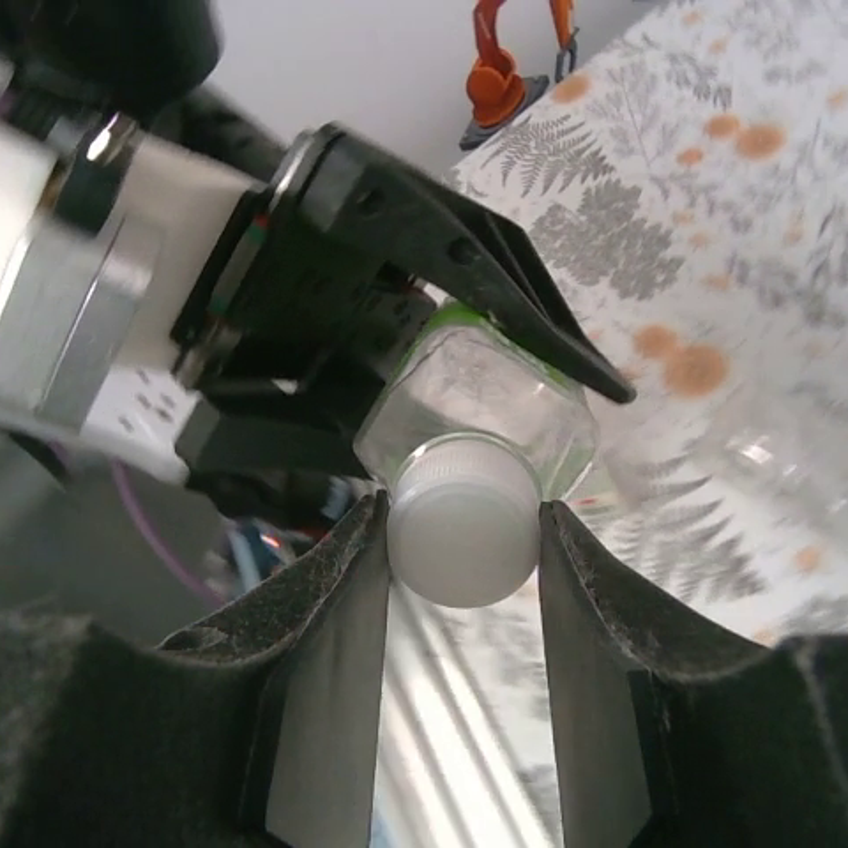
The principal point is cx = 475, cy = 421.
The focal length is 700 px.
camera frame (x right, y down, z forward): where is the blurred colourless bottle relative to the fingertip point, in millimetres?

(222, 17, 282)

